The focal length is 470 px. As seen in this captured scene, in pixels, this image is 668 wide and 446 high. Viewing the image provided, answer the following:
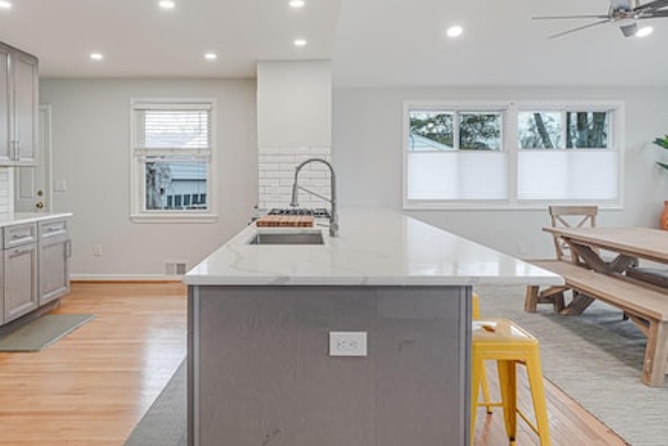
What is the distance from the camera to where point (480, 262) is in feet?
5.56

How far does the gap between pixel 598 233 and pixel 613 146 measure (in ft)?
8.73

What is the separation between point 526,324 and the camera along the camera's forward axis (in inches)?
155

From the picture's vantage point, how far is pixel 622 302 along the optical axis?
302 centimetres

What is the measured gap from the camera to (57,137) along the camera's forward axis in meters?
5.10

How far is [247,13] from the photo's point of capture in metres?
3.18

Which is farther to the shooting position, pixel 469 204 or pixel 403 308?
pixel 469 204

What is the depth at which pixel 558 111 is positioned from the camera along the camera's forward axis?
234 inches

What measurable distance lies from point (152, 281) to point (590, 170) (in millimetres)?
5453

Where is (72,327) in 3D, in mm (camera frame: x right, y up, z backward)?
(-2091, -823, -3729)

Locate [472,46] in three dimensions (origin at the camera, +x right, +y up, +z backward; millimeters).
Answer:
(1492, 1916, -5021)

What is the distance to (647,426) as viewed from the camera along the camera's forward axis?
238cm

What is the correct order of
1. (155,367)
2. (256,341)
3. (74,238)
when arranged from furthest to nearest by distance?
(74,238), (155,367), (256,341)

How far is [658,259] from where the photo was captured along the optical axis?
122 inches

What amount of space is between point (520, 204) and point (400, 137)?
1.70 meters

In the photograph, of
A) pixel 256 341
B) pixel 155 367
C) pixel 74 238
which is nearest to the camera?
pixel 256 341

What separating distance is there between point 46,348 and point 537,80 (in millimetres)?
5689

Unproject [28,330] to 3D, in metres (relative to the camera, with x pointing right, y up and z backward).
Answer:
(-2.41, -0.84, -3.66)

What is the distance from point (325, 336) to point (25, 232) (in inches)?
126

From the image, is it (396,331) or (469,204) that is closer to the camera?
(396,331)

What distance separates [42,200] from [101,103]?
125 centimetres

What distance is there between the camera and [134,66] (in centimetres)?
459

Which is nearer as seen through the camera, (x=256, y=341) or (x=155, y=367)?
(x=256, y=341)
